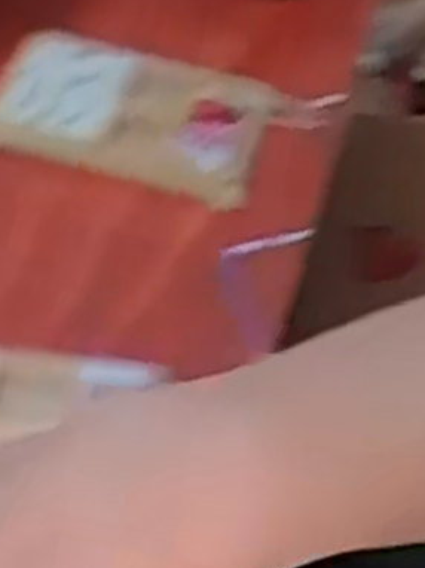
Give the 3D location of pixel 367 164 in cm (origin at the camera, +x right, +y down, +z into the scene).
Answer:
(10.3, -8.0, 76.1)

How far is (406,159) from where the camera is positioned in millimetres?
759

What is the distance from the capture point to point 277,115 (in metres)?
0.599

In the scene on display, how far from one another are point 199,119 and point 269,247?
0.250 feet

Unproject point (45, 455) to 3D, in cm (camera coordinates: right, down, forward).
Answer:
(-4.0, 4.1, 26.8)

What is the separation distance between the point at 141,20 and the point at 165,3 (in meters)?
0.019

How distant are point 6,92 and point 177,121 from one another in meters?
0.089

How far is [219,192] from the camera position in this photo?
546 millimetres

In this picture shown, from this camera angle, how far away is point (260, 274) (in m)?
0.531

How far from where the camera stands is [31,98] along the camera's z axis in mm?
572

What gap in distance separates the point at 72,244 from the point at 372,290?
390 millimetres

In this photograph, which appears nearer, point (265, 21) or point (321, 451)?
point (321, 451)

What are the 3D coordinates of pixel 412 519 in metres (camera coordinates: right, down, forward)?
(0.059, 0.070, 0.340)

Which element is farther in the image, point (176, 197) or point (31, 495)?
point (176, 197)

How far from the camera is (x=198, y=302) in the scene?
1.745ft

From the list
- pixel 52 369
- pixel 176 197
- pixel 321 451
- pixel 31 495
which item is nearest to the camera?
pixel 31 495

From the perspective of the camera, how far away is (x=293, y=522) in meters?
0.299

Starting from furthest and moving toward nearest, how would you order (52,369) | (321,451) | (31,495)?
(52,369)
(321,451)
(31,495)

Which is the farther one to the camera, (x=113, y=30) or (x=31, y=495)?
(x=113, y=30)

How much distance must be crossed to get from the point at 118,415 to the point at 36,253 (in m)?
0.252

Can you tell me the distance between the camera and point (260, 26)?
2.115ft

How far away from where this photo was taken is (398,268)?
865 millimetres

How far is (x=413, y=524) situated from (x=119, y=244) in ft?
0.778
